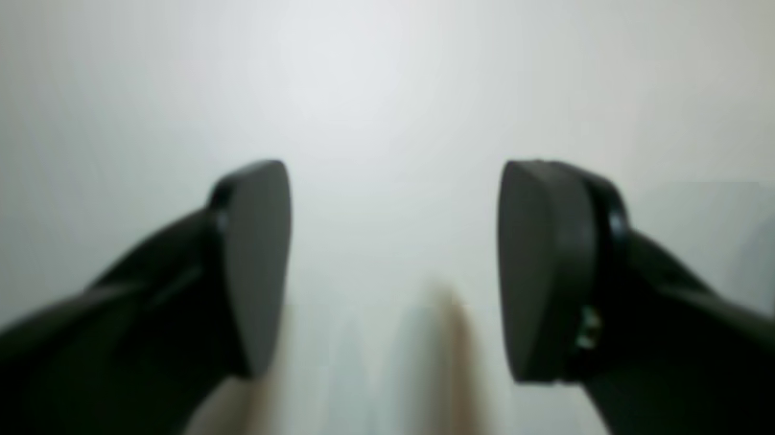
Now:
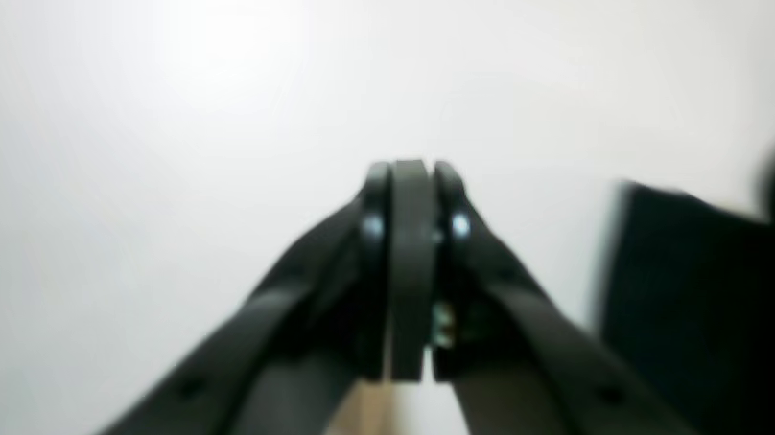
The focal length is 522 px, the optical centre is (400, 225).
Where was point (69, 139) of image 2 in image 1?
[345, 132]
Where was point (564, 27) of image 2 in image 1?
[749, 35]
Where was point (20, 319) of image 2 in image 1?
[309, 276]
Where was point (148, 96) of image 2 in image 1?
[403, 98]
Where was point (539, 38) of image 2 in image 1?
[726, 46]
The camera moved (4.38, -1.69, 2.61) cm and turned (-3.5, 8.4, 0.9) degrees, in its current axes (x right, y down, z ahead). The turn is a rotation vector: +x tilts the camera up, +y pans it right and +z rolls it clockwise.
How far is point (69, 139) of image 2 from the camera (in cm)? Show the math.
Same point in image 1: (345, 132)
Lens distortion: small
With the camera's turn undone = (345, 132) rotated by (3.5, -8.4, -0.9) degrees = (263, 97)
Disparity in x = 263 - 69 = 194 px
Pixels from centre = 263 - 400 = -137 px
Depth = (focal length × move right - pixels from centre × move ahead) / disparity = (522 × 4.38 - (-137) × 2.61) / 194 = (2286.36 - (-357.57)) / 194 = 2643.93 / 194 = 13.6 cm
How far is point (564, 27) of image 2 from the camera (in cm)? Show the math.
Same point in image 1: (749, 35)
Lens distortion: small
With the camera's turn undone = (749, 35) rotated by (3.5, -8.4, -0.9) degrees = (651, 11)
Disparity in x = 651 - 564 = 87 px
Pixels from centre = 651 - 400 = 251 px
Depth = (focal length × move right - pixels from centre × move ahead) / disparity = (522 × 4.38 - 251 × 2.61) / 87 = (2286.36 - 655.11) / 87 = 1631.25 / 87 = 18.8 cm
